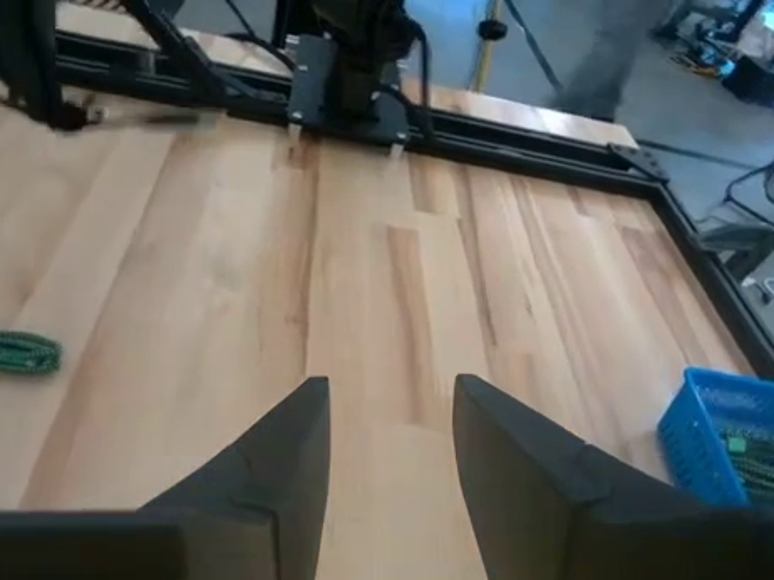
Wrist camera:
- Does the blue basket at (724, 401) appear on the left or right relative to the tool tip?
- Right
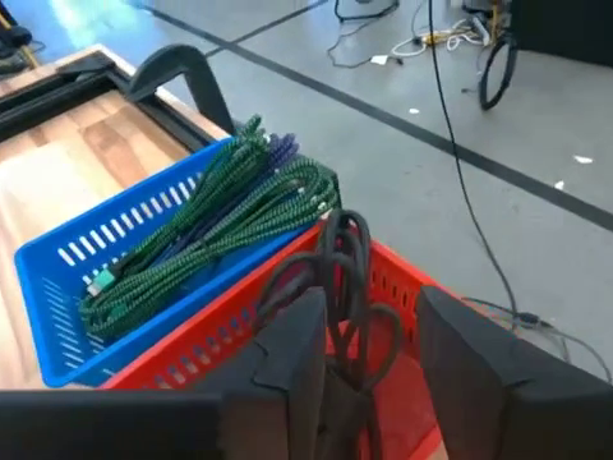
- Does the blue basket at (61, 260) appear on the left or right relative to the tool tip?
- Left
